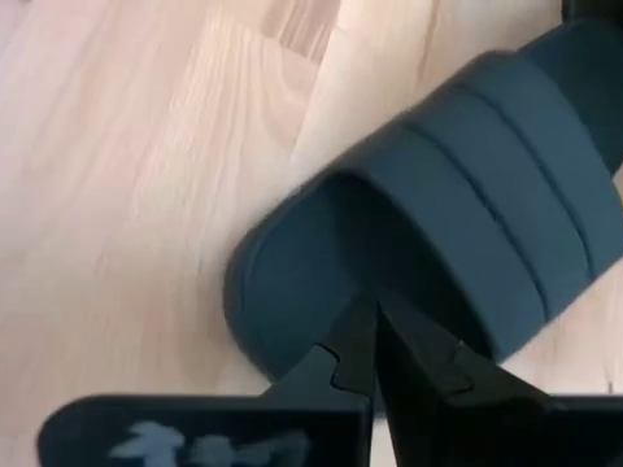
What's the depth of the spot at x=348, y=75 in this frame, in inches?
Maybe 7.0 inches.
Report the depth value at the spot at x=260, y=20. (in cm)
Estimated at 16.5 centimeters.
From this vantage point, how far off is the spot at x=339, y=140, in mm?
171 millimeters.
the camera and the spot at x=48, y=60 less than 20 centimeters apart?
yes
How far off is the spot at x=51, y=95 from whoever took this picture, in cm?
It's roughly 13.3 centimeters from the lens.
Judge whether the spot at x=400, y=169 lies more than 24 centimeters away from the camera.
no
